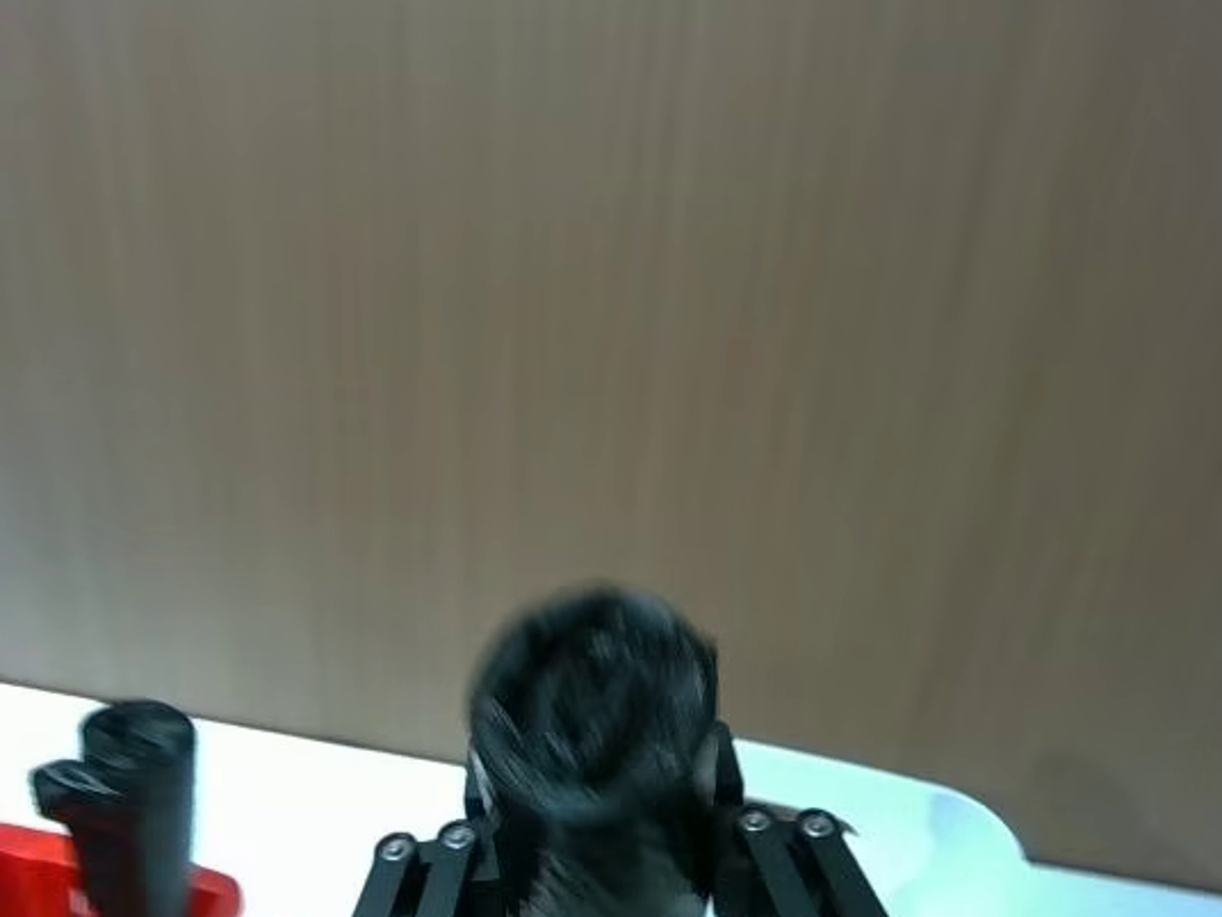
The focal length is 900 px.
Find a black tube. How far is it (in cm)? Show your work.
Position in the image: (596, 687)
Opposite edges: (477, 769), (710, 769)
Apparent size = 710 − 477 = 233 px
True size ≈ 3.2 cm
Depth = focal length × true size ÷ apparent size = 900 × 3.2 ÷ 233 = 12.4 cm
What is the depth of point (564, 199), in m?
0.40
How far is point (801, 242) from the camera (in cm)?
39.4
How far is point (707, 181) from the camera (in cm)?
38.9
